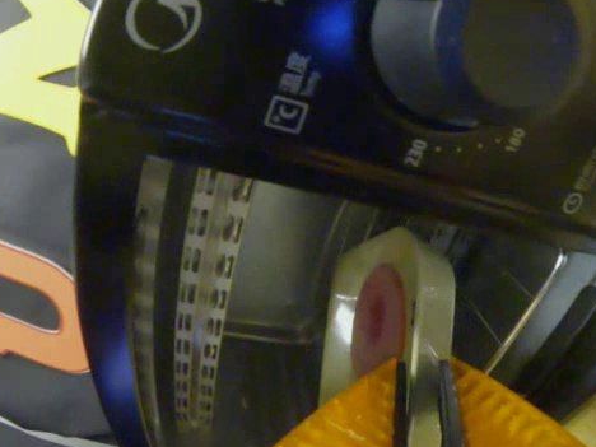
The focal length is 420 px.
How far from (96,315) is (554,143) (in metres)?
0.116

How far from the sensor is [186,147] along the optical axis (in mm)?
69

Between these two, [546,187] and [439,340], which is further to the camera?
[439,340]

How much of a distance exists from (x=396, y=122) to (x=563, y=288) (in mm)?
116

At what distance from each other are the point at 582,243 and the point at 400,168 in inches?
2.58

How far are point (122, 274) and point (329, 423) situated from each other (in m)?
0.069

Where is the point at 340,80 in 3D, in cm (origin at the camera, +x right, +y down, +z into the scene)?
(0.6, -2.7, 6.4)

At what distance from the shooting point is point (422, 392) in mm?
122

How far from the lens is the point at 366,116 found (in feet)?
0.223

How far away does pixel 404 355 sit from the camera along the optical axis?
0.452ft

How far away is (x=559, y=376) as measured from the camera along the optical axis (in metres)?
0.137

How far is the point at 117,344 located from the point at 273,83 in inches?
3.30

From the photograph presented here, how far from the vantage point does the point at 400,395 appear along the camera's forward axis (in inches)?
4.45

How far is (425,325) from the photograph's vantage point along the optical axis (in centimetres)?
13.4

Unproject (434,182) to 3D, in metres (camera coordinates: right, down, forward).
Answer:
(0.027, -0.009, 0.076)

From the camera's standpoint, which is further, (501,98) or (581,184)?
(581,184)

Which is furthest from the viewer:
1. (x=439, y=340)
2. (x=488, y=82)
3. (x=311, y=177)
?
(x=439, y=340)

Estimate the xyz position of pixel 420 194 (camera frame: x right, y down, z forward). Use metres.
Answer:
(0.024, -0.007, 0.078)

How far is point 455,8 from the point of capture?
4.9cm

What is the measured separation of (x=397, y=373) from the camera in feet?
0.418

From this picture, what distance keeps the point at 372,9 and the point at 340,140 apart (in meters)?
0.027

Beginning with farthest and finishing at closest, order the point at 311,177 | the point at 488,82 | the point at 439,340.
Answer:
the point at 439,340
the point at 311,177
the point at 488,82
